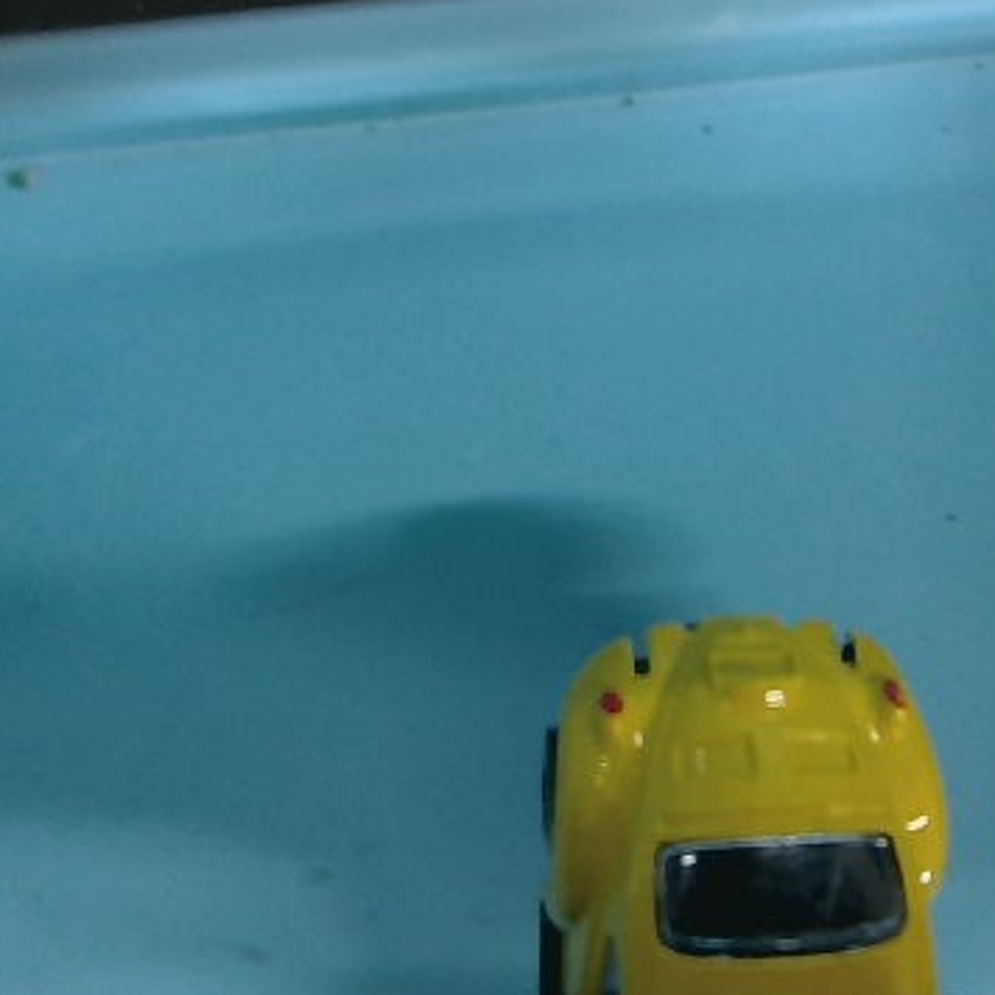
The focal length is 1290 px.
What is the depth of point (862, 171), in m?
0.183
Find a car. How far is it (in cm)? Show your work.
Pixel: (744, 795)
Opposite edges: (546, 832), (948, 832)
Size in pixels = 948 - 546 = 402 px
Actual size ≈ 4.2 cm
Depth = focal length · actual size / size in pixels = 1290 · 4.2 / 402 = 13.5 cm
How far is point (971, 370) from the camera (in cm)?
19.1
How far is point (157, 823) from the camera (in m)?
0.201
